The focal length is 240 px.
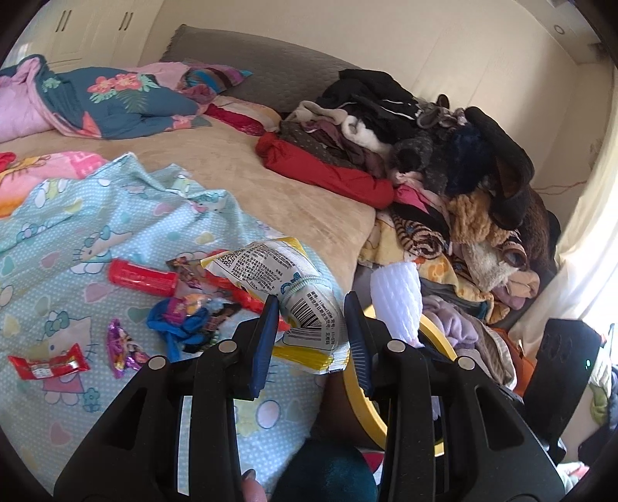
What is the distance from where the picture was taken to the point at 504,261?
683 millimetres

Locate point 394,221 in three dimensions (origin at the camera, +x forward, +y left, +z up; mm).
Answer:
(904, -344, 95)

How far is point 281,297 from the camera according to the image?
0.115 meters

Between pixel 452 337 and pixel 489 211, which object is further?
pixel 489 211

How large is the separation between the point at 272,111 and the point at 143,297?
1323 millimetres

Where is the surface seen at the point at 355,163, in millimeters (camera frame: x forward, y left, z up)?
(899, -188, 329)

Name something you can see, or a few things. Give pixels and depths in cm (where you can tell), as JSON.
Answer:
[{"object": "bed", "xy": [270, 185], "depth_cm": 66.1}, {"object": "purple foil wrapper", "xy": [122, 350], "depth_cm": 16.4}, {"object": "Hello Kitty sheet", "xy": [77, 239]}, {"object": "red tube", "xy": [141, 277], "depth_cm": 23.4}, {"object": "floral quilt", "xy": [116, 100]}, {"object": "small red candy wrapper", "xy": [50, 363]}]

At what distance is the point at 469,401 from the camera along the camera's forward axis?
0.046m

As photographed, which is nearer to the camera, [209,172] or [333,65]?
[209,172]

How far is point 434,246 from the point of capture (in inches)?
31.88

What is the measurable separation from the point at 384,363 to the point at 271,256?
8.4cm

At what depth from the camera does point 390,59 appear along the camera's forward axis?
1.178 metres

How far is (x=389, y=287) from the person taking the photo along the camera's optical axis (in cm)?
18.7

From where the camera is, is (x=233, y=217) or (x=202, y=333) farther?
(x=233, y=217)

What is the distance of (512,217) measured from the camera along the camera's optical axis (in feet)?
1.967

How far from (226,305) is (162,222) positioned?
174mm

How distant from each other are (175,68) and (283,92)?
0.699 m

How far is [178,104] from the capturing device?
731 millimetres
